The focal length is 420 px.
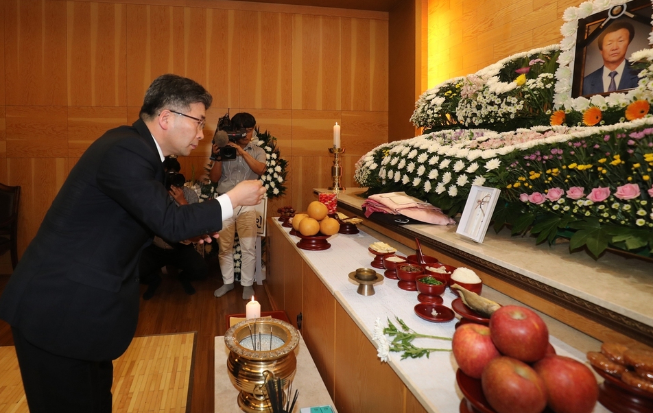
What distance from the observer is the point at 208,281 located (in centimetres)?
436

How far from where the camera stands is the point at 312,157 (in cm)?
548

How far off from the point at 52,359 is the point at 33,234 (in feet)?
14.0

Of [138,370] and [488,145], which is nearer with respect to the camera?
[488,145]

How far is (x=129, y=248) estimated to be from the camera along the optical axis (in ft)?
4.72

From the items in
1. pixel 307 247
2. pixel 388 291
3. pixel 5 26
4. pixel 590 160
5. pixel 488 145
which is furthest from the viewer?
pixel 5 26

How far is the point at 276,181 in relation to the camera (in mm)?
4745

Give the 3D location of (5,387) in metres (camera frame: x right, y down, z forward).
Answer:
(-1.79, 1.01, 2.37)

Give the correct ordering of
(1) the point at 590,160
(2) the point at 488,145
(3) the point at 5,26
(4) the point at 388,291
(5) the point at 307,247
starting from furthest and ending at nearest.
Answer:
(3) the point at 5,26 → (5) the point at 307,247 → (2) the point at 488,145 → (4) the point at 388,291 → (1) the point at 590,160

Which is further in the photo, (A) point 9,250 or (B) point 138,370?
(A) point 9,250

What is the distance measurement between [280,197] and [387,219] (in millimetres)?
3351

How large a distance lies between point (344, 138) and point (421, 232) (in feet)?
12.4

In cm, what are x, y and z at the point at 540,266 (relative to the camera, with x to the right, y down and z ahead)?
(67, 19, 132)

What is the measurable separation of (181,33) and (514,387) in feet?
17.4

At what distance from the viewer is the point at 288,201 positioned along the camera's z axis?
5.44 meters

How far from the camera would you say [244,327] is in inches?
67.9

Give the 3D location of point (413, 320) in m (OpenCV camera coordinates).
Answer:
(0.28, 0.36, 1.34)

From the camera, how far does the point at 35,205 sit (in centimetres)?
483

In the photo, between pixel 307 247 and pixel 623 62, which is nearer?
pixel 623 62

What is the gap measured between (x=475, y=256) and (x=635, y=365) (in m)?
0.76

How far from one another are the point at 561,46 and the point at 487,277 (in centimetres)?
120

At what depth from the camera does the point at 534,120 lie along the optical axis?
2.18 meters

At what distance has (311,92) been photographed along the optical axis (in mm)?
5424
